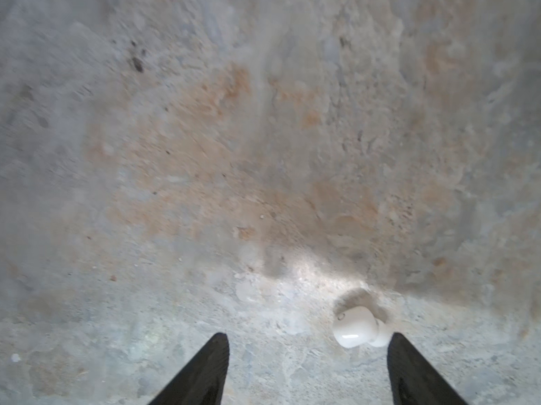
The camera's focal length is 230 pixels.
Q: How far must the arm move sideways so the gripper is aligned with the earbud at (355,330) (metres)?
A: 0.025 m right
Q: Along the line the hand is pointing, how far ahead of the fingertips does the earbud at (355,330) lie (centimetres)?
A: 2.0 cm
